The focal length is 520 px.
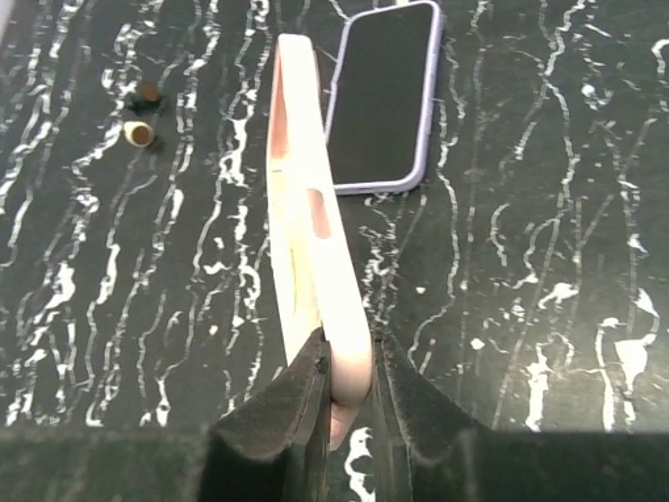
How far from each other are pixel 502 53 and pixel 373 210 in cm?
13.9

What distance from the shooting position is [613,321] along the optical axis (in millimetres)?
265

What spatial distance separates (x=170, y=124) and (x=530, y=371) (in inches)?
14.45

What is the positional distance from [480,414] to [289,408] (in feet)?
0.71

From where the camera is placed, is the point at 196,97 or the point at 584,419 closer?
the point at 584,419

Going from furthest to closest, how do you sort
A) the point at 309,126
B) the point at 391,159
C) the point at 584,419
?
the point at 391,159
the point at 584,419
the point at 309,126

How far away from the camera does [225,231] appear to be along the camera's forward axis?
401mm

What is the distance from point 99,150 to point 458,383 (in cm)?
40.1

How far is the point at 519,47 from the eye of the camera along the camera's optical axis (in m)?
0.35

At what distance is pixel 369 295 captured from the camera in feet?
1.09

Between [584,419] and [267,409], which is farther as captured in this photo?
[584,419]

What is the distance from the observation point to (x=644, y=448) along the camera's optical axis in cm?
3.2

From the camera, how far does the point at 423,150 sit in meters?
0.34

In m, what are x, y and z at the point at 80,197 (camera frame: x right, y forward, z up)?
(-0.235, 0.489, 0.049)

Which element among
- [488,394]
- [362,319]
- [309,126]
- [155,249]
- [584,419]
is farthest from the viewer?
[155,249]

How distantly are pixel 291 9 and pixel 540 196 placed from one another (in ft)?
0.92

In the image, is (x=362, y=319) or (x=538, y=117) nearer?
(x=362, y=319)

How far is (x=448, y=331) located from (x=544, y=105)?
157 millimetres

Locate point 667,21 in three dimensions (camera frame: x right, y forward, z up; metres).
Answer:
(0.204, 0.309, 0.140)

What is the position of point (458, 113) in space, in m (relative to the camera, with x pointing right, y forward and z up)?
(0.084, 0.349, 0.093)

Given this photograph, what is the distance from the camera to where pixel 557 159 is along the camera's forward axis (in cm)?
30.9

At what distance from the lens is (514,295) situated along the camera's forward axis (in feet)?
0.96

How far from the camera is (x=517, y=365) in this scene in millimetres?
278
